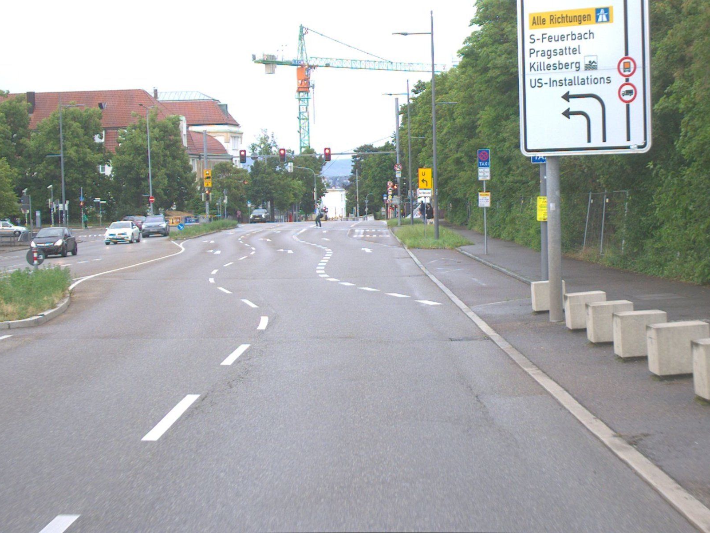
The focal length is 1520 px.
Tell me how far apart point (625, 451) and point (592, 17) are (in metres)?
12.1

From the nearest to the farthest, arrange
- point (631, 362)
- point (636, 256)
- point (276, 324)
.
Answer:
point (631, 362) < point (276, 324) < point (636, 256)

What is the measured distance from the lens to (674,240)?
112 feet

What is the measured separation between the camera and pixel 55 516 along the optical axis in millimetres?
7922

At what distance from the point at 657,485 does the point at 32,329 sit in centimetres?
1439

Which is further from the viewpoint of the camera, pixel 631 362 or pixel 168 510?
pixel 631 362

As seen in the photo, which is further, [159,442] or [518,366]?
[518,366]

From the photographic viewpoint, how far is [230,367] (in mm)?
15975

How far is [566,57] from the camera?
21.6 metres

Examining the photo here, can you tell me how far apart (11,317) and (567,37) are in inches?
363

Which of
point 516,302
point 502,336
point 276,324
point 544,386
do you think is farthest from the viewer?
point 516,302

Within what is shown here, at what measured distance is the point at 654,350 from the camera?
52.4 feet

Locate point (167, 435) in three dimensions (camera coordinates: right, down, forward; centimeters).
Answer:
(-136, 121, 1100)

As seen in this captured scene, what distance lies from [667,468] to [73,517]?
3.62 metres

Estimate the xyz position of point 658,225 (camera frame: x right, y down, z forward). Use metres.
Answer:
(7.31, -0.98, 36.54)

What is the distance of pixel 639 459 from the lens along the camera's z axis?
383 inches

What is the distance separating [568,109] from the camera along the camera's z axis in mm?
21617

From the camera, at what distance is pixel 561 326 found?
20.8m

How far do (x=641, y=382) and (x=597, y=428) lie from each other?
2.55m

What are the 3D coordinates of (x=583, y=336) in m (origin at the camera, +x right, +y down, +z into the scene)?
(2.89, 0.87, 19.18)

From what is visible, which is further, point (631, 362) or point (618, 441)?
point (631, 362)

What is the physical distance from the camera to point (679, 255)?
111 feet

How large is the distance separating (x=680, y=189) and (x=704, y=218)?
3.36 m
